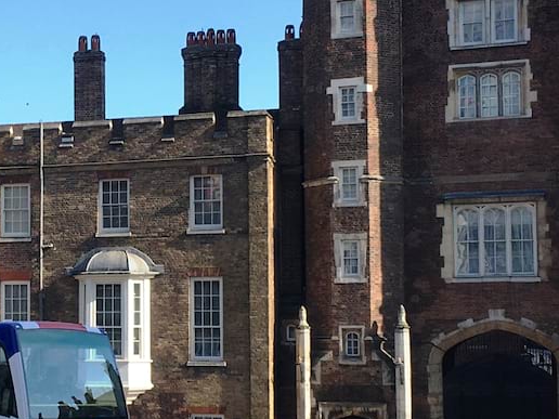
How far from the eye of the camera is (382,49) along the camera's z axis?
35.9 m

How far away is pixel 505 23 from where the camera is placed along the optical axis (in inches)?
1424

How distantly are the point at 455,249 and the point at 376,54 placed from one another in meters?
6.12

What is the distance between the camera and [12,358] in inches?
597

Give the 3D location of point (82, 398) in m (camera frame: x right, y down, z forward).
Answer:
(-2.60, 2.52, 15.72)

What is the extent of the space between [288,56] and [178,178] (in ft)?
18.5

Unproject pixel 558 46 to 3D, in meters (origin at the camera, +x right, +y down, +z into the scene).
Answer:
(7.90, -4.67, 35.72)

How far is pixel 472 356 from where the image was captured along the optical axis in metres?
36.1

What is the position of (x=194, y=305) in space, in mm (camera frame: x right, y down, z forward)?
(-2505, 2848, 35366)

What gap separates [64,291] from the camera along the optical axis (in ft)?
118

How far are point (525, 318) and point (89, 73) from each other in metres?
15.5

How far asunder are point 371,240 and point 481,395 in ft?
18.7

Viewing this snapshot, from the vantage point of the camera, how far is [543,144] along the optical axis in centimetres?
3565

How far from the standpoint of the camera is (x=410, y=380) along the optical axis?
3487cm

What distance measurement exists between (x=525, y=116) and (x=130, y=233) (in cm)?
1199

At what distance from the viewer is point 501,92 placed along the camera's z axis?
36.1 m

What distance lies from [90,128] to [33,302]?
18.5 ft

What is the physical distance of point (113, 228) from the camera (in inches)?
1417
